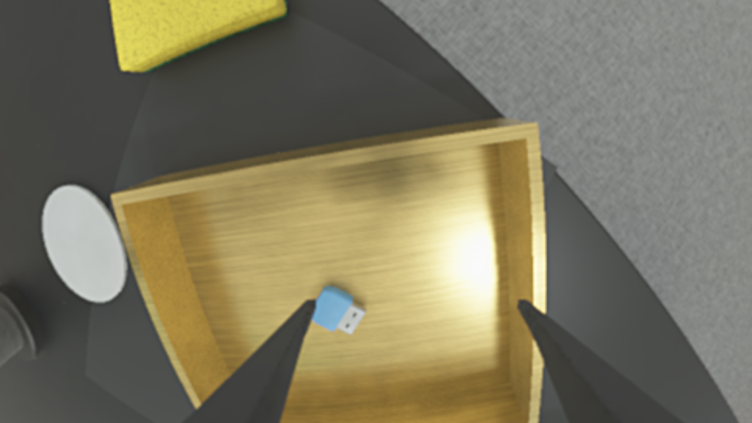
The depth of the plug is 24.3 centimetres.
To line up with the coaster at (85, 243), the gripper must shift left.
In the end effector's own frame, reaching the spot at (3, 27) takes a move of 38.2 centimetres left, 18.5 centimetres up and 8.3 centimetres forward.
To line up with the bin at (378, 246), the gripper must shift left.
